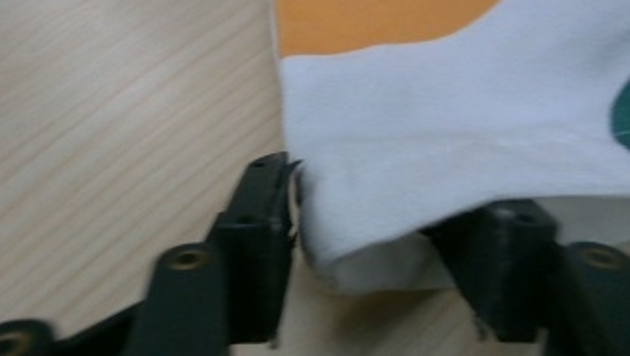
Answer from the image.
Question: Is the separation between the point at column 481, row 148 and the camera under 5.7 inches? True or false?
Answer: true

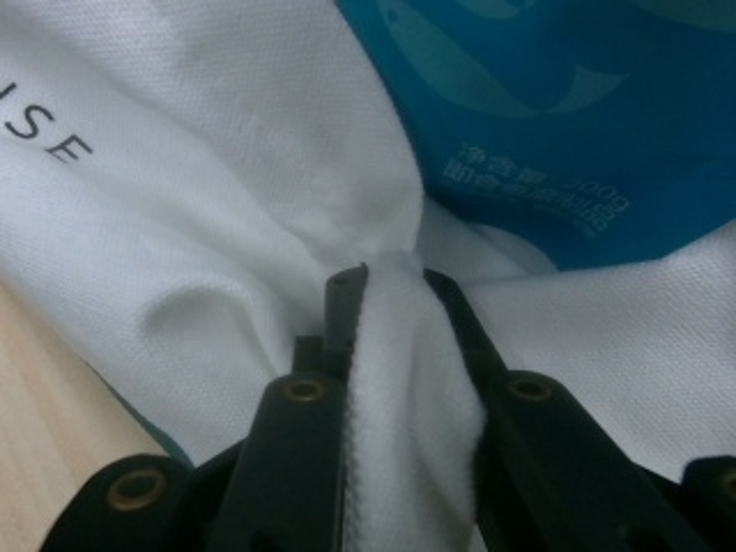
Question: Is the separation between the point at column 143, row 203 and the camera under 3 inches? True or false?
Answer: false

